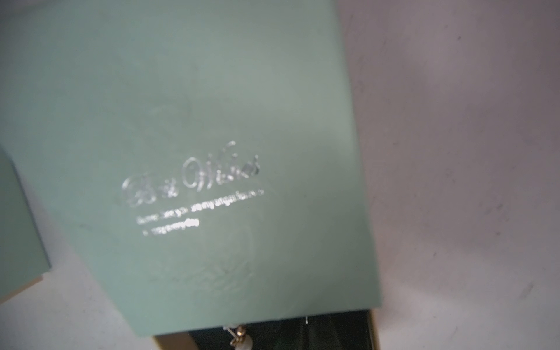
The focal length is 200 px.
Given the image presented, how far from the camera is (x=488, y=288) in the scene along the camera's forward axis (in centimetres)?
10.1

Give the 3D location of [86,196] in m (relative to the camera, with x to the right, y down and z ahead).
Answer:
(-0.062, 0.005, 0.060)

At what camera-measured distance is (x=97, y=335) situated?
0.130 m

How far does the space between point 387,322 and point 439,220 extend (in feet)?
0.205

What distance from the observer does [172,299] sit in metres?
0.068

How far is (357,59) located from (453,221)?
82 mm

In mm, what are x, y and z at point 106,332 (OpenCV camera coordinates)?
(-118, 93, 128)

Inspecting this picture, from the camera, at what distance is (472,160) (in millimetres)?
85

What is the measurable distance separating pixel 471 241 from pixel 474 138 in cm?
4.7

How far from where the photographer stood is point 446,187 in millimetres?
88

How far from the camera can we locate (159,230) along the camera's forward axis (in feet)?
0.200

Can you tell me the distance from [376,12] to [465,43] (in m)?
0.035

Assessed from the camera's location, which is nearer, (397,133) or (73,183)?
(73,183)

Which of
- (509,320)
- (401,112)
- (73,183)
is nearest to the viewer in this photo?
(73,183)

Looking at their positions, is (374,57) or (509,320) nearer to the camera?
(374,57)

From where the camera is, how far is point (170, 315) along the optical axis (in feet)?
0.232

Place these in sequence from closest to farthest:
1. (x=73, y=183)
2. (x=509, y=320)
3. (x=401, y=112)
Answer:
(x=73, y=183) < (x=401, y=112) < (x=509, y=320)

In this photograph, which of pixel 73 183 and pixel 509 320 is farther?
pixel 509 320

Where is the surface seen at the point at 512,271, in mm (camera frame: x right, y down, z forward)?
(113, 43, 98)

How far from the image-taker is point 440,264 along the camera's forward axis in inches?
3.91

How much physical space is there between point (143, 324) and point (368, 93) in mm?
121

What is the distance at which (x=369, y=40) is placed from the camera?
75mm

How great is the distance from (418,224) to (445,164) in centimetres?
2.8
